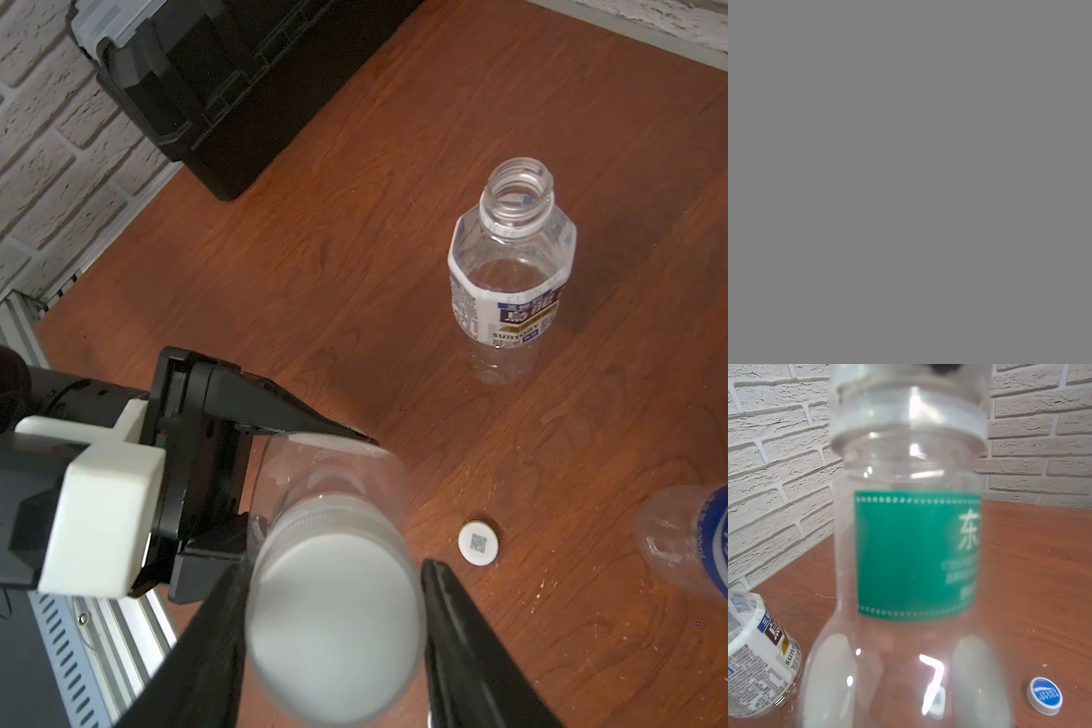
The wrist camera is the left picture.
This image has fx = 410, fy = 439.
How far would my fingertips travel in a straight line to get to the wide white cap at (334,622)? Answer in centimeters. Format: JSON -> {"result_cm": 1.6}
